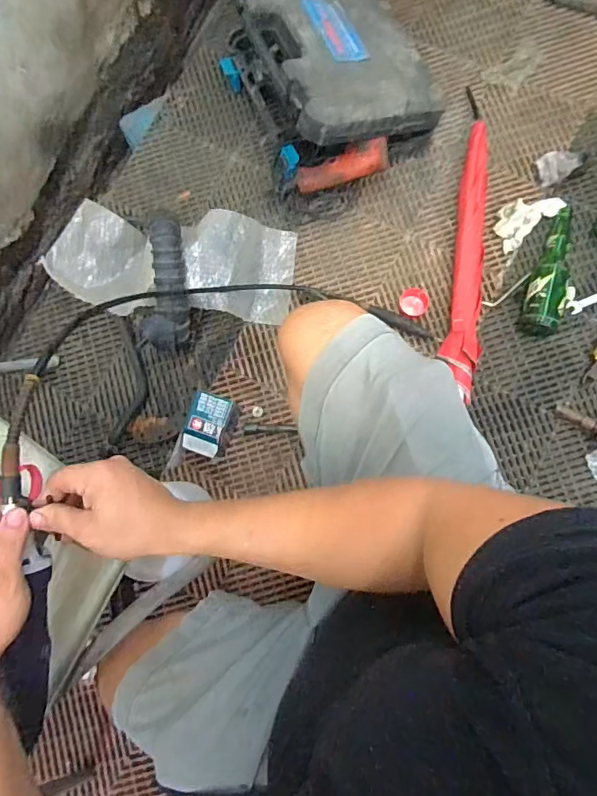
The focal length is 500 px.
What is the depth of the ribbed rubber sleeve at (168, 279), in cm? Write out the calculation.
Opposite edges: (172, 215), (163, 351)
Physical size ≈ 23.7 cm
Apparent size = √((172 - 163)² + (351 - 215)²) = 136 px
Distance = focal length × physical size / apparent size = 500 × 23.7 / 136 = 87.1 cm
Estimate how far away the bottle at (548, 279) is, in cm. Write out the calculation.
Opposite edges: (568, 206), (534, 336)
Physical size ≈ 24.8 cm
Apparent size = √((568 - 534)² + (336 - 206)²) = 134 px
Distance = focal length × physical size / apparent size = 500 × 24.8 / 134 = 92.5 cm
